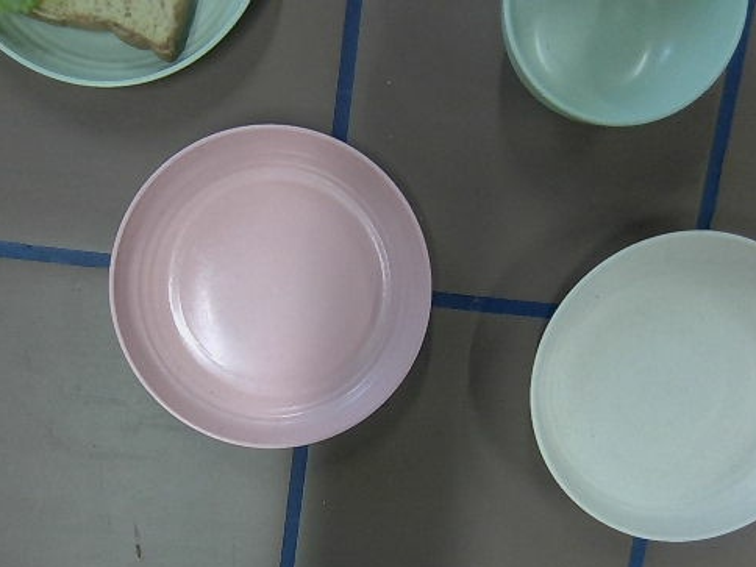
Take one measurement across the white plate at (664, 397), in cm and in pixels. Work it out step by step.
Real size ≈ 19.7 cm
Opposite edges: (663, 236), (663, 539)
Size in the image = 539 - 236 = 303 px
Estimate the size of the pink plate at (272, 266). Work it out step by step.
Real size ≈ 20.3 cm
Opposite edges: (270, 125), (270, 445)
Size in the image = 445 - 125 = 320 px
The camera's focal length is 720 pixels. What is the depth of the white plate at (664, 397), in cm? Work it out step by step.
Distance = focal length * real size / size in the image = 720 * 19.7 / 303 = 46.8 cm
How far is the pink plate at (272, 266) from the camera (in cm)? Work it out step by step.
Distance = focal length * real size / size in the image = 720 * 20.3 / 320 = 45.7 cm
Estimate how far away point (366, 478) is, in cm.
49.6
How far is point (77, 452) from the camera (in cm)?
49.2
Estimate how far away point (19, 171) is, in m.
0.47
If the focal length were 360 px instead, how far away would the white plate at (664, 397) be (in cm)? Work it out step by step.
Distance = focal length * real size / size in the image = 360 * 19.7 / 303 = 23.4 cm
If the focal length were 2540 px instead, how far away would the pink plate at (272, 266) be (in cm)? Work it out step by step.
Distance = focal length * real size / size in the image = 2540 * 20.3 / 320 = 161.1 cm
